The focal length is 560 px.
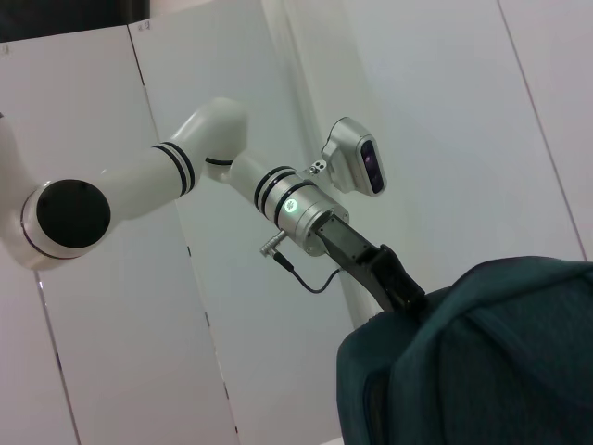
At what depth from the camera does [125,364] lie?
1455 millimetres

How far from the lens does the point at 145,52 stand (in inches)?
61.03

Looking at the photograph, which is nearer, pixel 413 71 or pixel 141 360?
pixel 413 71

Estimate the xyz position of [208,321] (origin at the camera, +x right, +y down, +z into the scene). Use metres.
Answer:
(-0.250, 0.258, 1.496)

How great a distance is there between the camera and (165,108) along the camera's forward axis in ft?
5.004

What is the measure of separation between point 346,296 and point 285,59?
0.644 m

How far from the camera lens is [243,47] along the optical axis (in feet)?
5.025

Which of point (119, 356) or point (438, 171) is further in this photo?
point (119, 356)

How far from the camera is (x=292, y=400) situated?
1490 mm

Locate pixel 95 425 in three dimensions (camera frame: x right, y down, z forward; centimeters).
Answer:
(-52.0, 50.6, 142.3)

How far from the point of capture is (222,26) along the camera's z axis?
154.3 centimetres

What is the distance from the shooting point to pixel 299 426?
4.873 feet

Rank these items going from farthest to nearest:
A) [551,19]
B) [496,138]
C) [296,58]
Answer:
1. [296,58]
2. [496,138]
3. [551,19]

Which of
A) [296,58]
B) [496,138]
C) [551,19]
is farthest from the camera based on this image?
[296,58]

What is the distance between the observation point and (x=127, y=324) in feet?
4.815

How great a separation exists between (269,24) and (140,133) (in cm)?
45.2

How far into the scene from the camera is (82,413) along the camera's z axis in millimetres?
1422

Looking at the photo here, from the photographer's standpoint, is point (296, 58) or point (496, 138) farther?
point (296, 58)

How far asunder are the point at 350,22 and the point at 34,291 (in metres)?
1.020

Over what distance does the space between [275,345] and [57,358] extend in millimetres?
550

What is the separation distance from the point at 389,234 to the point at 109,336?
79.5 centimetres

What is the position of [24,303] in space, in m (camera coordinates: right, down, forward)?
(-0.703, 0.200, 1.432)

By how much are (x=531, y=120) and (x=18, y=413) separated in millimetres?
1342
